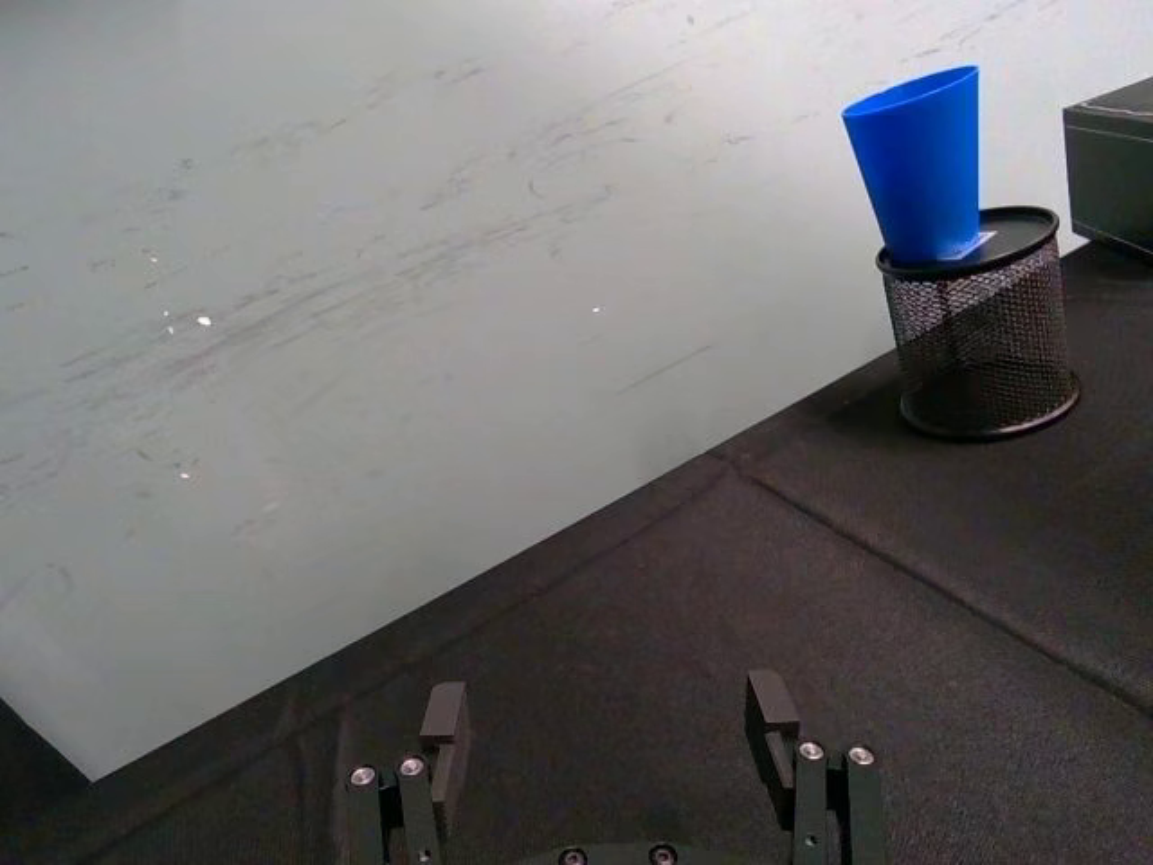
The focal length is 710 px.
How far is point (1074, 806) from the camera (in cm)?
21.0
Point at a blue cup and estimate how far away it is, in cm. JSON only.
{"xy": [914, 130], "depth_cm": 33.0}
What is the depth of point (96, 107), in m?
0.530
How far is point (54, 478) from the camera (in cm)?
60.2
